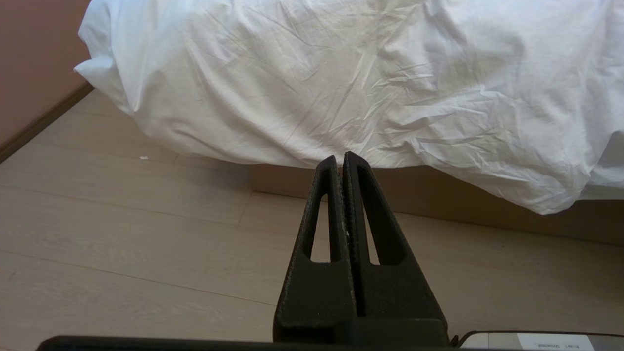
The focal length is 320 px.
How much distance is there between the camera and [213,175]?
1.048 meters

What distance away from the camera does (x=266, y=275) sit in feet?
2.653

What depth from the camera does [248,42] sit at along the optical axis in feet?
1.773

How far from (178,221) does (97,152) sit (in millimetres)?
479

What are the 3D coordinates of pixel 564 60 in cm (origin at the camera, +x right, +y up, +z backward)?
(34.9, 15.8, -44.2)

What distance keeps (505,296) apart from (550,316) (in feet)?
0.318

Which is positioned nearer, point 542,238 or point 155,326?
point 155,326

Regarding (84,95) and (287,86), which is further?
(84,95)

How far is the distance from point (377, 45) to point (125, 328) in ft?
2.586

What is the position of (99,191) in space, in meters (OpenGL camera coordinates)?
(-0.667, -0.052, -1.008)

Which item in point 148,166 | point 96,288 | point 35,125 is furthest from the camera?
point 35,125

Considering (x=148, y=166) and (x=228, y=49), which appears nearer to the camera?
(x=228, y=49)

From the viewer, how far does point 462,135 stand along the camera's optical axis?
508mm

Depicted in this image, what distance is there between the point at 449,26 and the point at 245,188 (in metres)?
0.726

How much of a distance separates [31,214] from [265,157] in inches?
32.06

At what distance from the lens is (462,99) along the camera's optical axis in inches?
19.27

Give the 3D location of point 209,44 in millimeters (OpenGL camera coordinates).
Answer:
(-173, 222, -551)

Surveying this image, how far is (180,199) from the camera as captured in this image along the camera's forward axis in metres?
0.984

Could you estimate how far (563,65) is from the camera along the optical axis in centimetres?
44.3

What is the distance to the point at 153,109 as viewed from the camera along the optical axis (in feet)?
2.050

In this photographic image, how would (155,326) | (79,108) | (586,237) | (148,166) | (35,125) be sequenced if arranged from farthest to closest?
(79,108)
(35,125)
(148,166)
(586,237)
(155,326)

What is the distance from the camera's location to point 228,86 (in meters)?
0.578

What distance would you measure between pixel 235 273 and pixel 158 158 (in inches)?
21.44
